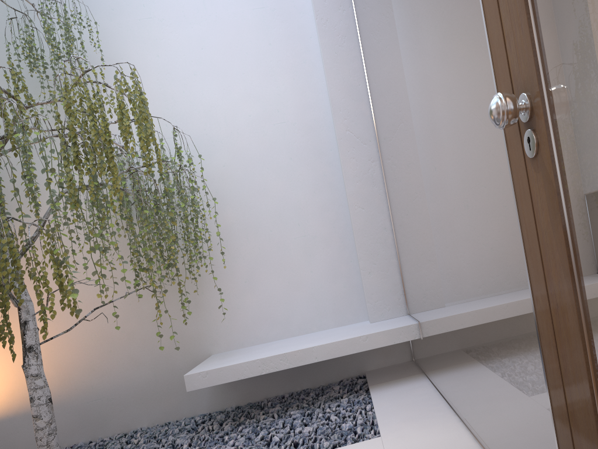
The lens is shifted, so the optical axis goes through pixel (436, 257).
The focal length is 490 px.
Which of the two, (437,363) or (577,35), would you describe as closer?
(577,35)

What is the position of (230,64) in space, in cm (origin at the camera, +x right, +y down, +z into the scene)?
(-157, -144, 366)

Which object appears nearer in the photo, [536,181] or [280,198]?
[536,181]

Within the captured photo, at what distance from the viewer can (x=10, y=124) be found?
7.54ft

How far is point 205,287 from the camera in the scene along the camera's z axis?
3614mm

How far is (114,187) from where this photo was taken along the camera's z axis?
251 centimetres

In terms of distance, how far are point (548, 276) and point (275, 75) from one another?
133 inches

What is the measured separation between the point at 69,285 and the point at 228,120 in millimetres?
1793

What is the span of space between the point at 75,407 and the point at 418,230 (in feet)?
9.24

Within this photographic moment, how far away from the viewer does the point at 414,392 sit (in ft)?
9.89

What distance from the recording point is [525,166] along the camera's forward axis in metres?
1.08

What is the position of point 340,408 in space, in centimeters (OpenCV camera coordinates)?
(-58, 94, 306)

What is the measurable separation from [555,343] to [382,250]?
2693mm

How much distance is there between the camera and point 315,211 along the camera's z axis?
12.4 ft

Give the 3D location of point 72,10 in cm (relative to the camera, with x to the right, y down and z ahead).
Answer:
(-260, -174, 346)

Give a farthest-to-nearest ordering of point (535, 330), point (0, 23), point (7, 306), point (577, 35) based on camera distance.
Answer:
point (0, 23) > point (7, 306) > point (535, 330) > point (577, 35)

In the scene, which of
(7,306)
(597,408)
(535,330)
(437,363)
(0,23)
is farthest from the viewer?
(0,23)

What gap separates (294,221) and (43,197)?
1.69 metres

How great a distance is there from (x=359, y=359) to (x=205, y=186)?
1.68 meters

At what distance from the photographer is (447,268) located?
82.4 inches

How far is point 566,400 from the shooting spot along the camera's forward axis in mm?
1091

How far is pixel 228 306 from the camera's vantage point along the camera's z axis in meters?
3.65

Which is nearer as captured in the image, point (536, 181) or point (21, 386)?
point (536, 181)
